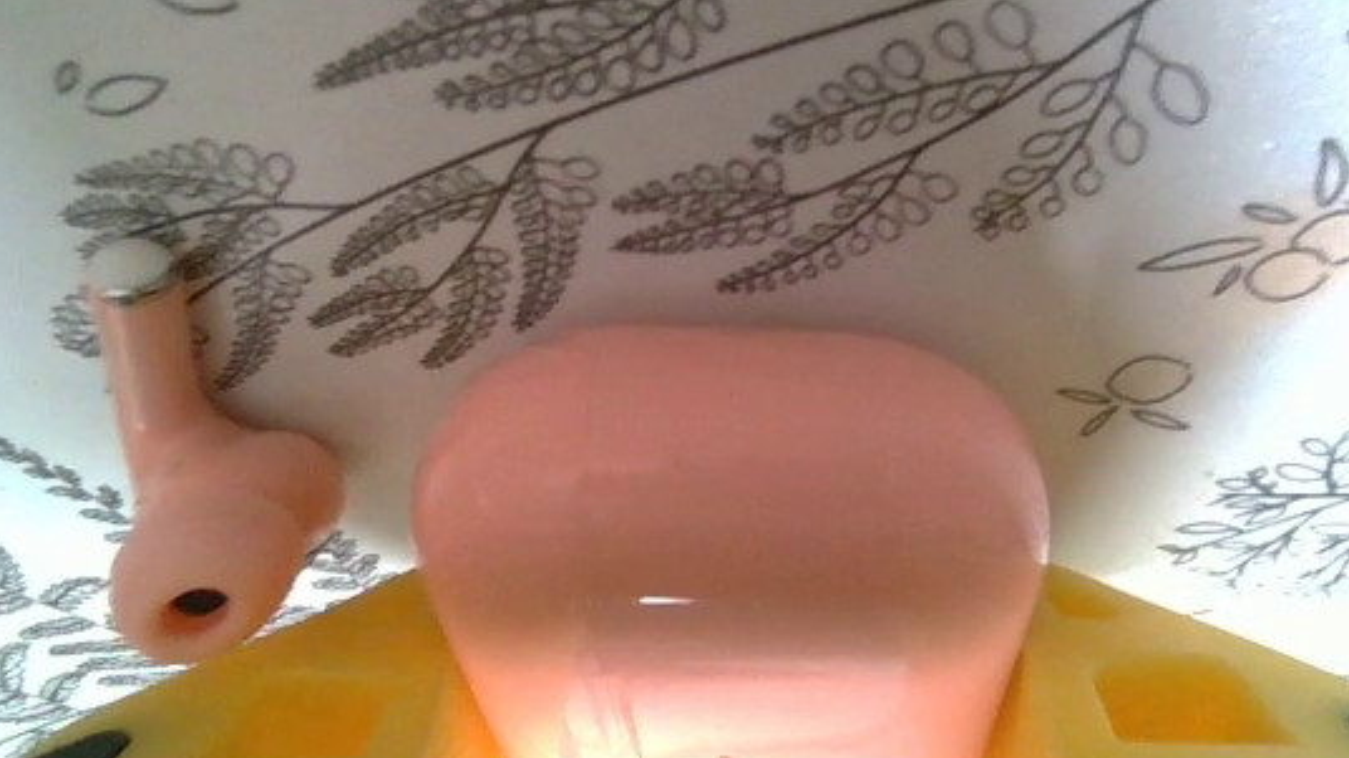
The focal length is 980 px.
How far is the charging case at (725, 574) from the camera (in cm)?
6.4
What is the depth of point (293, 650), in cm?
7.2
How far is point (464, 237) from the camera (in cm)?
6.9
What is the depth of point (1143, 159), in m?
0.062
